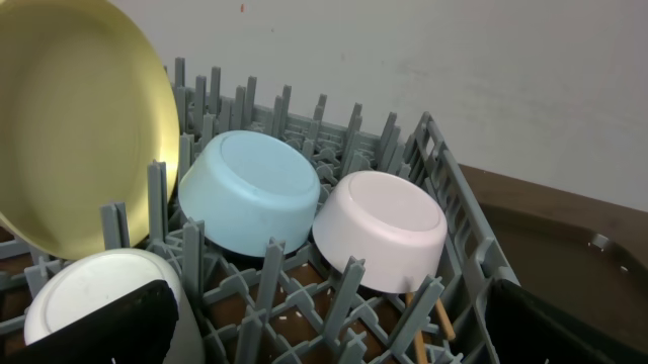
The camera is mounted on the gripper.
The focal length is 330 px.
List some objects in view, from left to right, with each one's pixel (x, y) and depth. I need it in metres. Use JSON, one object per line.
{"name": "yellow plate", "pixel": [87, 103], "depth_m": 0.241}
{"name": "white bowl", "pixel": [93, 282], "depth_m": 0.142}
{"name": "light blue bowl", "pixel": [248, 189], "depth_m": 0.231}
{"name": "white bowl", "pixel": [386, 220], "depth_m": 0.247}
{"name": "gray dish rack", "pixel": [450, 306], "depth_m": 0.288}

